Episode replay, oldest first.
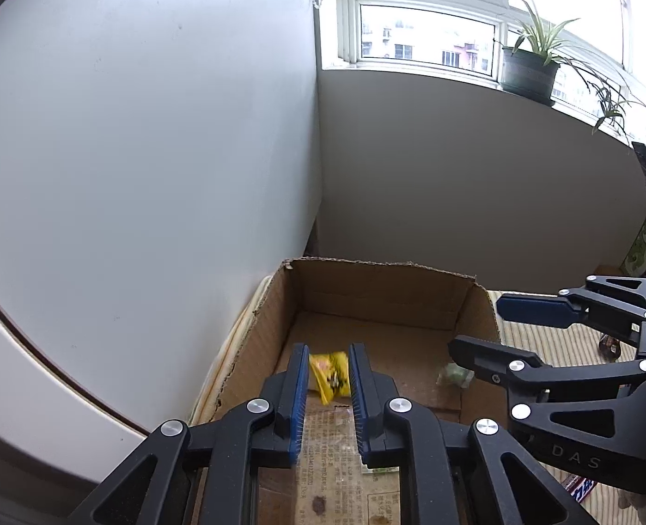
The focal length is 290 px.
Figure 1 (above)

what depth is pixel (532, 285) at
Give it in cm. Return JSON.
{"result_cm": 75}
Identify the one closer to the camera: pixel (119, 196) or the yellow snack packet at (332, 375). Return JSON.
{"result": "pixel (119, 196)"}
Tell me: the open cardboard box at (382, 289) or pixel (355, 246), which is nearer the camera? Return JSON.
{"result": "open cardboard box at (382, 289)"}
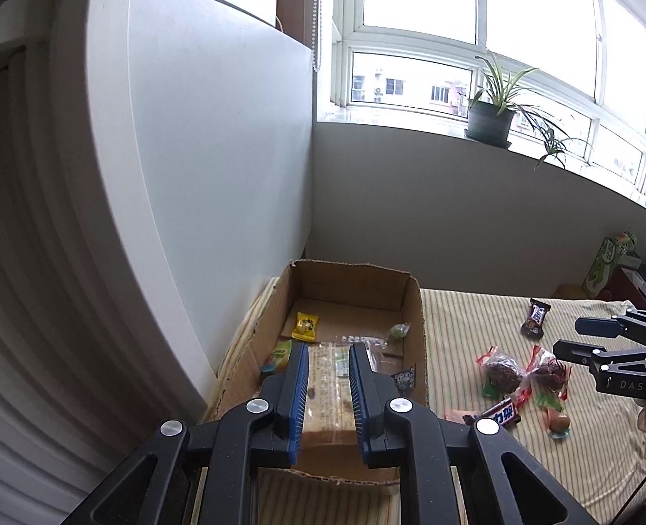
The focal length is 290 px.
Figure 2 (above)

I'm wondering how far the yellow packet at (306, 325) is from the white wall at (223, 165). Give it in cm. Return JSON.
{"result_cm": 21}
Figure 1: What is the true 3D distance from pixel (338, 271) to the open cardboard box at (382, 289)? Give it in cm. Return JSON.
{"result_cm": 4}
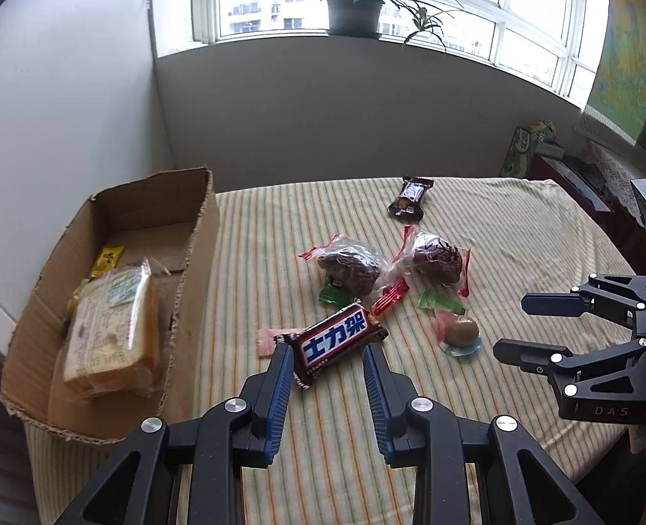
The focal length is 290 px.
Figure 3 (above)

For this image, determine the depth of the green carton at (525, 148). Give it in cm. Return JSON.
{"result_cm": 75}
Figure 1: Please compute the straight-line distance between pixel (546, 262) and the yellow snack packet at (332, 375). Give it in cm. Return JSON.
{"result_cm": 85}
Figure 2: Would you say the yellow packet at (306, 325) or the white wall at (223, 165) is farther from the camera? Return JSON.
{"result": "yellow packet"}
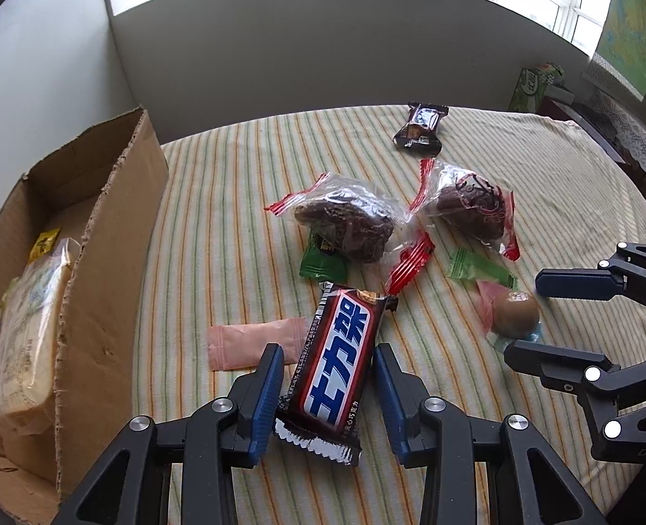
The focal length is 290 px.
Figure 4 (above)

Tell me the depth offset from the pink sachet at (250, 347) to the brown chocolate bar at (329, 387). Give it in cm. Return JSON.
{"result_cm": -3}
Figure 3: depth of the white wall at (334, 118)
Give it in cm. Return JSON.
{"result_cm": 69}
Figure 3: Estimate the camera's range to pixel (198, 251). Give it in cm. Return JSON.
{"result_cm": 20}
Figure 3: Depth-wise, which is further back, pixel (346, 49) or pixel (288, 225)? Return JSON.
{"result": "pixel (346, 49)"}
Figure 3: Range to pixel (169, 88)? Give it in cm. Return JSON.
{"result_cm": 53}
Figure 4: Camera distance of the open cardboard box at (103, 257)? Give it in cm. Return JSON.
{"result_cm": 10}
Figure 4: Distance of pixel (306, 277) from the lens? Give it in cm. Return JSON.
{"result_cm": 15}
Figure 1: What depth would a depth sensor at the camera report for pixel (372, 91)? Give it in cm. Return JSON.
{"result_cm": 51}
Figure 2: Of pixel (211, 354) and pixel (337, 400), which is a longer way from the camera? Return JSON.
{"result": "pixel (211, 354)"}
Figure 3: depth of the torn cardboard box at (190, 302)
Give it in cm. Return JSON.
{"result_cm": 18}
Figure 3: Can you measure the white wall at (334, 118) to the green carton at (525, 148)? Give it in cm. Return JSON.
{"result_cm": 67}
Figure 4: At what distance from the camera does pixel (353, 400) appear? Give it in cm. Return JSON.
{"result_cm": 10}
